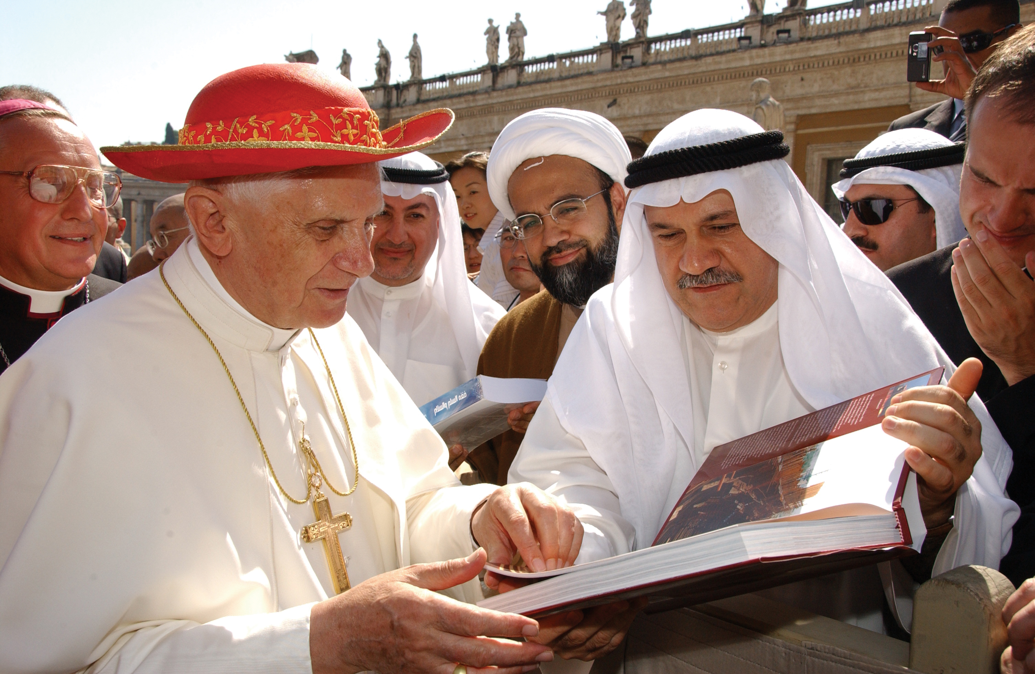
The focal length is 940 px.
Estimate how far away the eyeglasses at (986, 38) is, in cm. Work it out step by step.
Edge pixels: (958, 38), (1017, 24)
Actual span ≈ 12.1 cm
Apparent span = √((1017 - 958)² + (38 - 24)²) = 61 px
Distance = focal length · actual span / apparent span = 940 · 12.1 / 61 = 186.5 cm
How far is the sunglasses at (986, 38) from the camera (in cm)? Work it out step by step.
Edge pixels: (958, 37), (1017, 24)
Actual span ≈ 12.2 cm
Apparent span = √((1017 - 958)² + (37 - 24)²) = 60 px
Distance = focal length · actual span / apparent span = 940 · 12.2 / 60 = 191.1 cm
